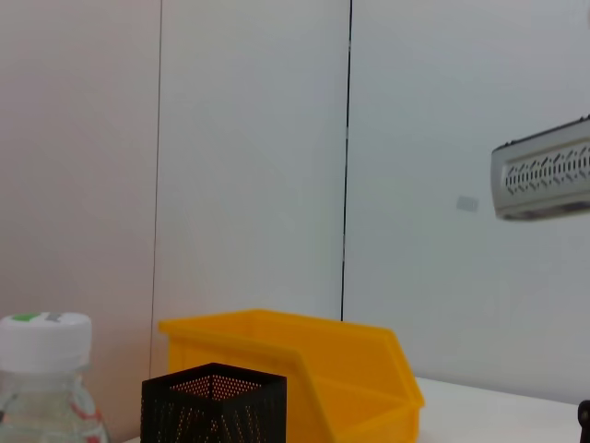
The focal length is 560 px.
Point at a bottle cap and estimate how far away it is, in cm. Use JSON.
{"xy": [45, 337], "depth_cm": 19.3}
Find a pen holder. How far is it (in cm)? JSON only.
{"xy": [212, 406], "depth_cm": 33.7}
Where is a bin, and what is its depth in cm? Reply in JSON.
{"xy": [304, 368], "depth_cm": 42.9}
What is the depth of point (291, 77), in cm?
80.4
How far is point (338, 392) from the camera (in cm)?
55.7
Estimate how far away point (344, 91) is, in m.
0.92
